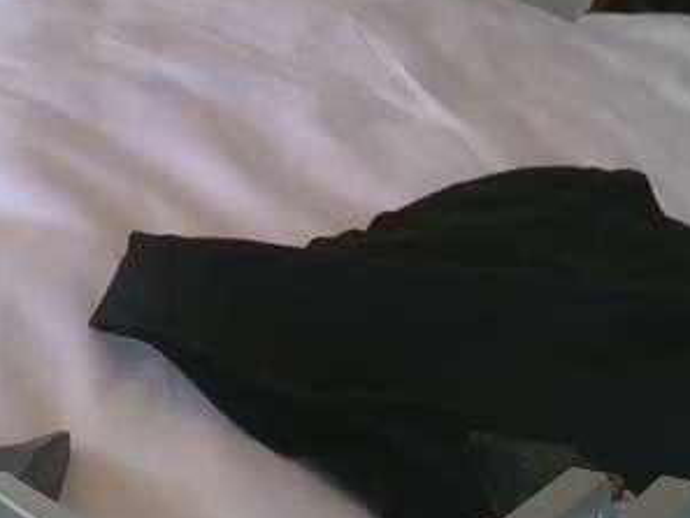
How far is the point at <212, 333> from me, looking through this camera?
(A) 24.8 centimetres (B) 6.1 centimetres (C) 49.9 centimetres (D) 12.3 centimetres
(A)
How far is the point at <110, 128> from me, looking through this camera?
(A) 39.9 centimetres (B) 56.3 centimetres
(A)
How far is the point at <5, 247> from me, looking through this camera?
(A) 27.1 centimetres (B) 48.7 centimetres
(A)
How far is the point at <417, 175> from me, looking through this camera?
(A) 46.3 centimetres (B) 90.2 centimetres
(A)
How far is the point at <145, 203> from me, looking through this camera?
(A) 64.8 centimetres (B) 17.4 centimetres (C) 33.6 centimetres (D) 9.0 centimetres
(C)
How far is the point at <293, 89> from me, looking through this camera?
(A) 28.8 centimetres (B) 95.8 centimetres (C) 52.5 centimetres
(C)
